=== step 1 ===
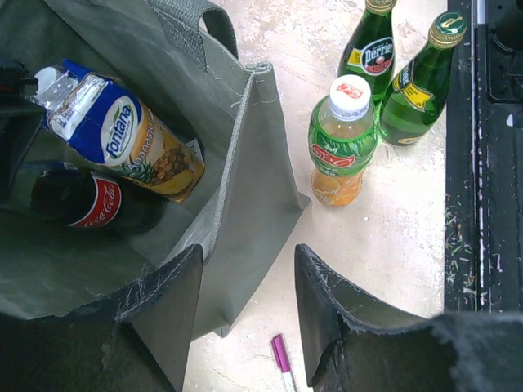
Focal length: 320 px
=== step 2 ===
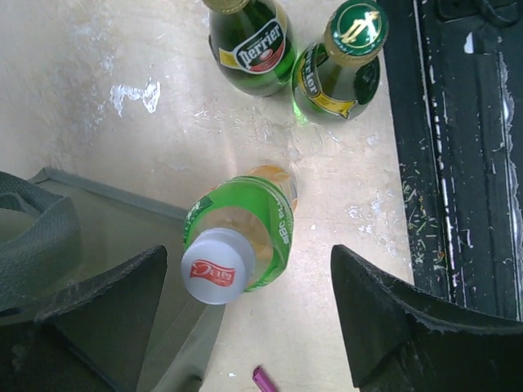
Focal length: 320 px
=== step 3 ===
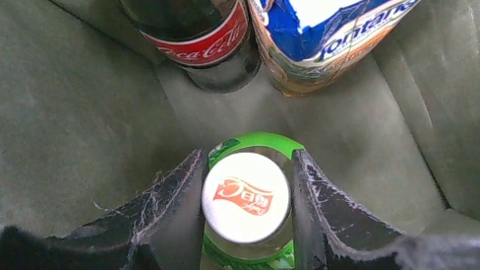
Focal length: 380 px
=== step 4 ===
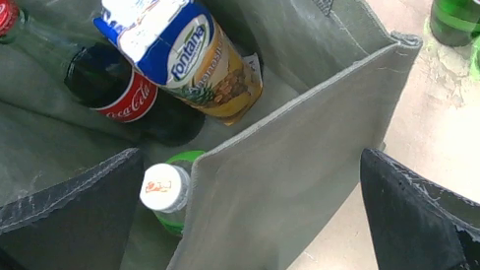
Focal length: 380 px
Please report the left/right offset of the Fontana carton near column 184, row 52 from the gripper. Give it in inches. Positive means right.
-2.4
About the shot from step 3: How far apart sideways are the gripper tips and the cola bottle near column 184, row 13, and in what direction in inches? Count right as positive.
-1.2
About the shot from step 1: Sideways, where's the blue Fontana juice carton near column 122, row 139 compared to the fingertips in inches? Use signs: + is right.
-4.9
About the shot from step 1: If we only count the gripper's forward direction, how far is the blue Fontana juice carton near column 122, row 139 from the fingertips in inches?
6.4
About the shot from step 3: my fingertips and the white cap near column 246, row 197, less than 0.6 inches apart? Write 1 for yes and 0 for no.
0
